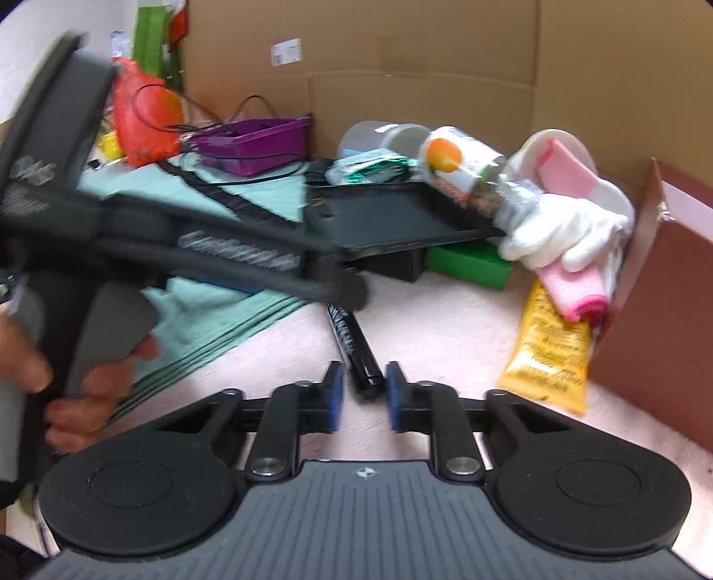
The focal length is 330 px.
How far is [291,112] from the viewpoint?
0.500 metres

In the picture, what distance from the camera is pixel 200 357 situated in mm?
180

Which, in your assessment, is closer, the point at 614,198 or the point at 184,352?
the point at 184,352

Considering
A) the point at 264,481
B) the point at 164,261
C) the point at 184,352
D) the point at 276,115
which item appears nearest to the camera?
the point at 264,481

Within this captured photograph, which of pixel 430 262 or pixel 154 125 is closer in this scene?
pixel 430 262

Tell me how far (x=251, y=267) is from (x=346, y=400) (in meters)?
0.086

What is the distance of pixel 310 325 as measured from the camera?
208 mm

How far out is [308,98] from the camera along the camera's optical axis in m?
0.459

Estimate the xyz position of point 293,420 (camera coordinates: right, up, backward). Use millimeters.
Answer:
(-18, -31, -75)

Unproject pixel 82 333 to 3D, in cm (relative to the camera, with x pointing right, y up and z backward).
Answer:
(-11.5, -1.7, -9.7)

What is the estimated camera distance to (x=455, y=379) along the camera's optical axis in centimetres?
17.0

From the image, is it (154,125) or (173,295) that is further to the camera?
(154,125)

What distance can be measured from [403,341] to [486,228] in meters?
0.097

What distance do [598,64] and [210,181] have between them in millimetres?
530

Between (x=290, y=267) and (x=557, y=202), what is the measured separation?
188mm

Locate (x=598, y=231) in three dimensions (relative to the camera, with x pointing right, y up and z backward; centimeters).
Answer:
(16.0, 4.2, -18.6)

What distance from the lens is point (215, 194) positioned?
412 millimetres

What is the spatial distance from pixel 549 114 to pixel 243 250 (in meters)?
0.308

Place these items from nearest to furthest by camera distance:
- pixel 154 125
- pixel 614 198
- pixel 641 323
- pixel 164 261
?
1. pixel 164 261
2. pixel 641 323
3. pixel 614 198
4. pixel 154 125

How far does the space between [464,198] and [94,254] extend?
8.19 inches

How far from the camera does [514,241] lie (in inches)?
7.67

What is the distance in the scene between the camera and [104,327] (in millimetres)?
106

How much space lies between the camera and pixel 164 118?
0.603 m
